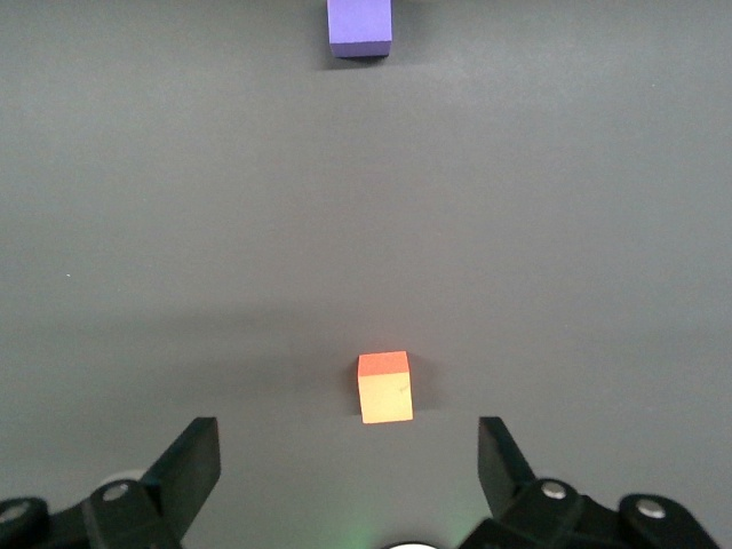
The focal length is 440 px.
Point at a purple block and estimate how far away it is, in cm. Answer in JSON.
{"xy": [359, 23], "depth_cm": 43.2}
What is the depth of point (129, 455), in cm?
61.8
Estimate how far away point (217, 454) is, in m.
0.16
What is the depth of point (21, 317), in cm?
56.8
